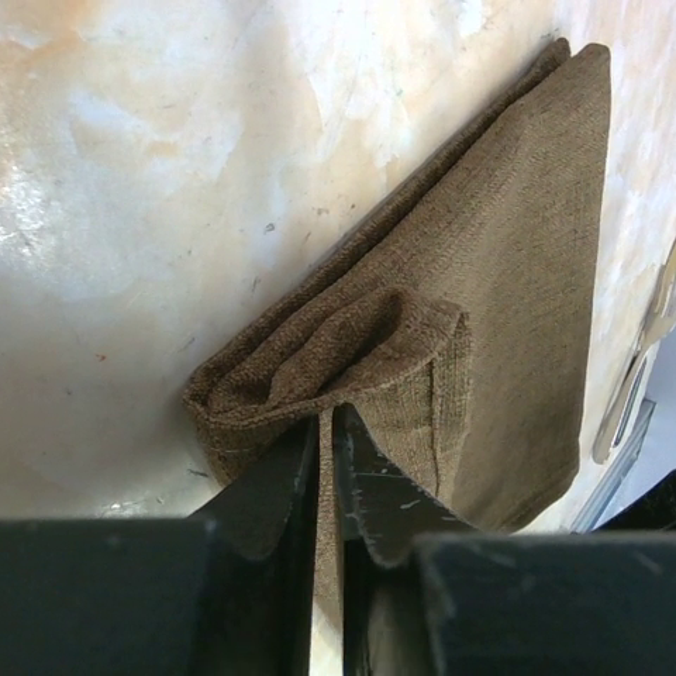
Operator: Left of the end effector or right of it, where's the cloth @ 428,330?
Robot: From what I can see, right.
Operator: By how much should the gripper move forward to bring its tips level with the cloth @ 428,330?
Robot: Looks like 0.7 cm.
